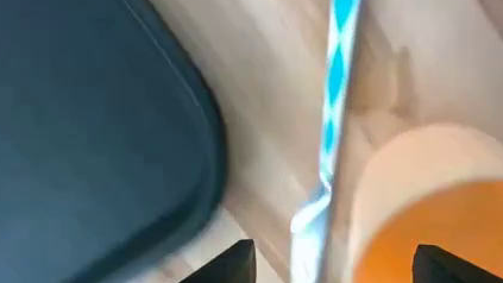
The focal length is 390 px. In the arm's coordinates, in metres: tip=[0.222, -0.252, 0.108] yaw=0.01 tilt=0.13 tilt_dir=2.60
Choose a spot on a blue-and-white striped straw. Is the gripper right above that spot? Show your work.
Blue-and-white striped straw: pixel (325, 151)
Going straight down, the gripper lands at: (339, 173)
Offset right in the picture ≈ -0.008 m
Offset up in the picture ≈ 0.012 m
Picture right, in the arm's axes = (cos(yaw), sin(yaw)) = (cos(0.01), sin(0.01)) = (1.000, 0.010)
Picture up, in the arm's axes = (-sin(yaw), cos(yaw)) = (-0.010, 1.000)
Move = offset right · picture right + offset up · picture up = -0.008 · (1.000, 0.010) + 0.012 · (-0.010, 1.000) = (-0.008, 0.012) m
Goal = tip + move = (0.222, -0.252) + (-0.008, 0.012) = (0.214, -0.240) m
Distance to move = √((-0.008)² + 0.012²) = 0.014 m
Lined up (within 0.02 m)? 0.014 < 0.02, so yes
